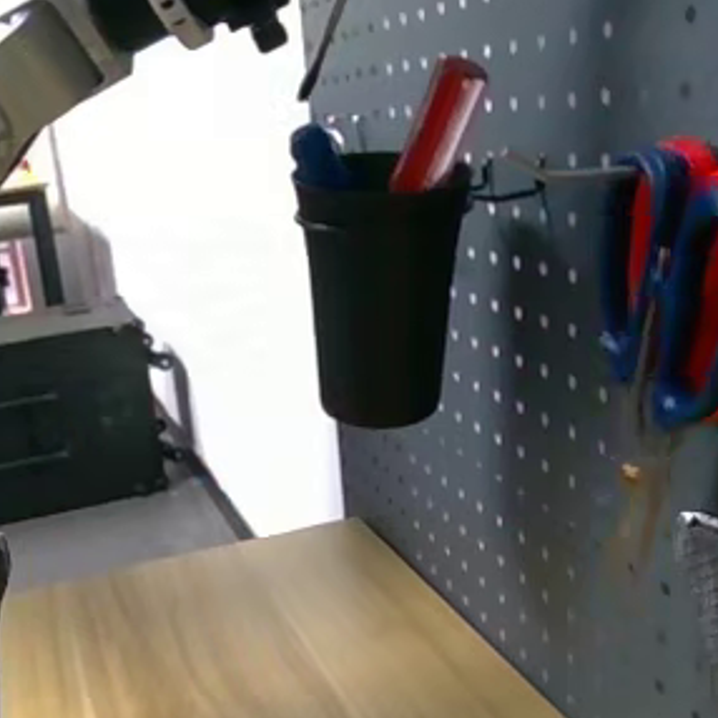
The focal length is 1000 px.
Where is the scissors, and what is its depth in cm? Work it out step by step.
Location: (701, 232)
Edge pixels: (687, 424), (709, 144)
Size in pixels = √((709 - 687)² + (424 - 144)²) = 281 px
Physical size ≈ 8.9 cm
Distance from the camera = focal length · physical size / size in pixels = 1000 · 8.9 / 281 = 31.7 cm
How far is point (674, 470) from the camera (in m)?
0.39
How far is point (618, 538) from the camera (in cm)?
44.0
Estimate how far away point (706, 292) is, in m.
0.31
